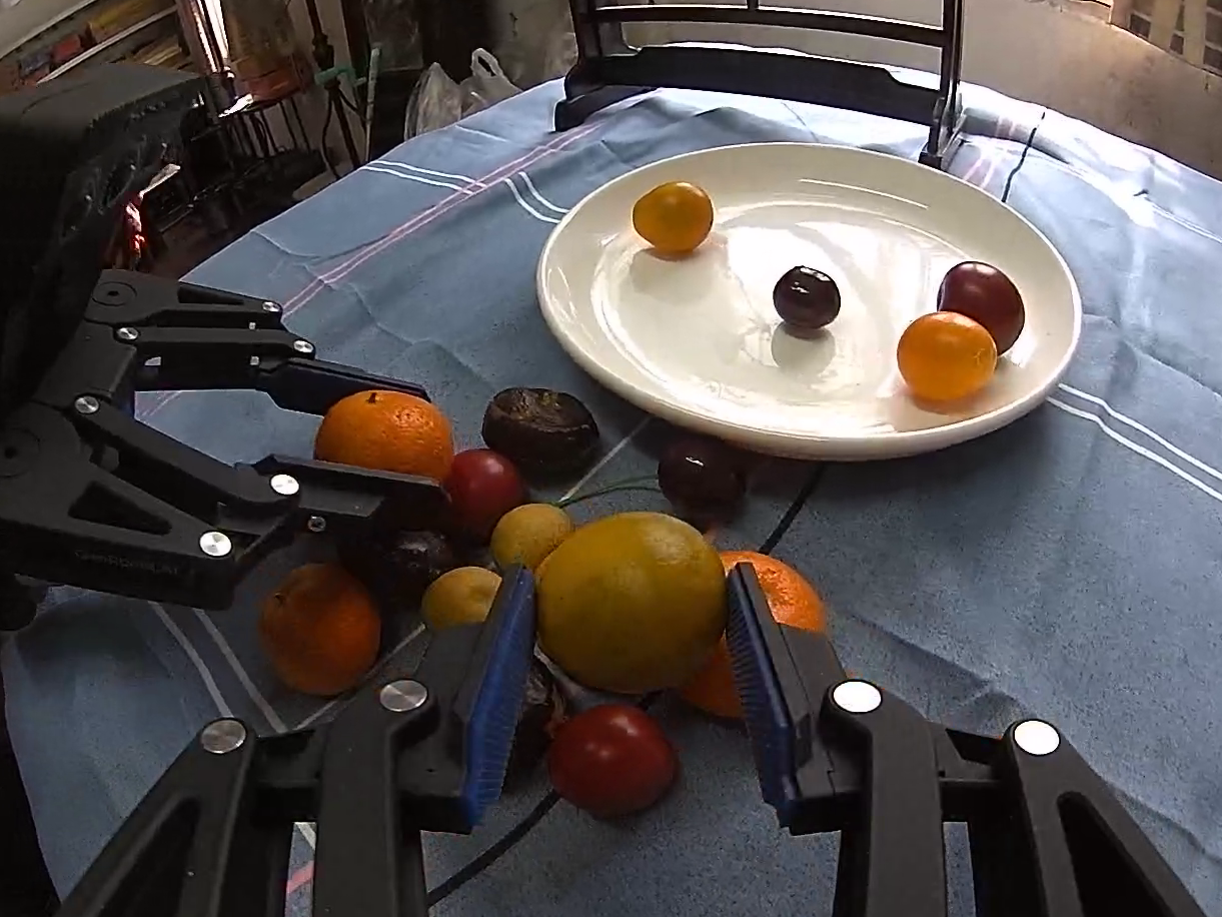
**Width across the dark brown round fruit at x=547, y=431, please. (in metres)**
about 0.042 m

**So how far is the white plate at x=687, y=336 from the red tomato at x=615, y=761, in metres?**
about 0.184 m

**Compute the depth of the dark brown round fruit at x=547, y=431 in camera coordinates. (in metres)**
about 0.214 m

**I'd like the distance from the camera to the small smooth orange fruit at x=670, y=214. (in metres)**
about 0.300 m

